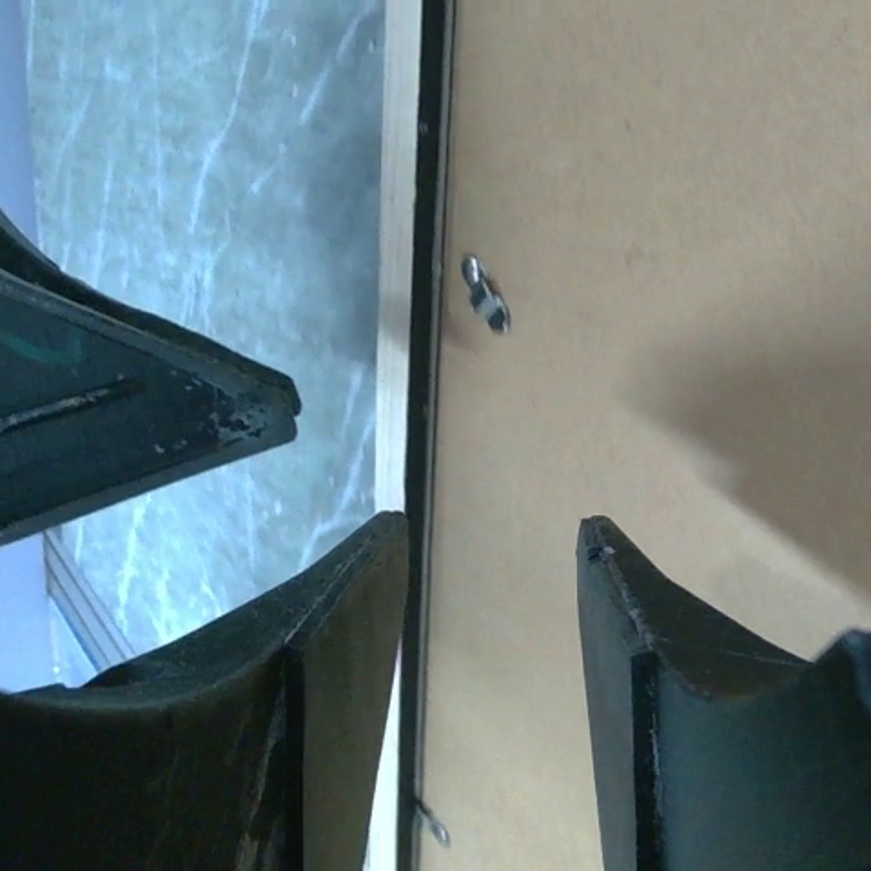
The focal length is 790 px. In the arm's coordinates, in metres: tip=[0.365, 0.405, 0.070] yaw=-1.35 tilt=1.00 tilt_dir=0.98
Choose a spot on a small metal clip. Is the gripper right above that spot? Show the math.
Small metal clip: at (489, 303)
Going straight down, the gripper lands at: (637, 486)
Offset right in the picture ≈ -0.047 m
Offset up in the picture ≈ 0.038 m
Picture right, in the arm's axes = (cos(yaw), sin(yaw)) = (cos(-1.35), sin(-1.35)) = (0.219, -0.976)
Picture up, in the arm's axes = (-sin(yaw), cos(yaw)) = (0.976, 0.219)
Move = offset right × picture right + offset up × picture up = -0.047 × (0.219, -0.976) + 0.038 × (0.976, 0.219) = (0.027, 0.054) m
New position = tip + move = (0.365, 0.405) + (0.027, 0.054) = (0.392, 0.459) m
Distance to move = √(0.027² + 0.054²) = 0.060 m
Lined up (within 0.02 m)? 0.060 ≥ 0.02, so no
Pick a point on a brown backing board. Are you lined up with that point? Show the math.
Brown backing board: at (868, 231)
Going straight down, the gripper lands at: (637, 486)
Offset right in the picture ≈ 0.047 m
Offset up in the picture ≈ 0.055 m
Picture right, in the arm's axes = (cos(yaw), sin(yaw)) = (cos(-1.35), sin(-1.35)) = (0.219, -0.976)
Picture up, in the arm's axes = (-sin(yaw), cos(yaw)) = (0.976, 0.219)
Move = offset right × picture right + offset up × picture up = 0.047 × (0.219, -0.976) + 0.055 × (0.976, 0.219) = (0.064, -0.034) m
New position = tip + move = (0.365, 0.405) + (0.064, -0.034) = (0.429, 0.371) m
Distance to move = √(0.064² + (-0.034)²) = 0.072 m
Lined up (within 0.02 m)? 0.072 ≥ 0.02, so no
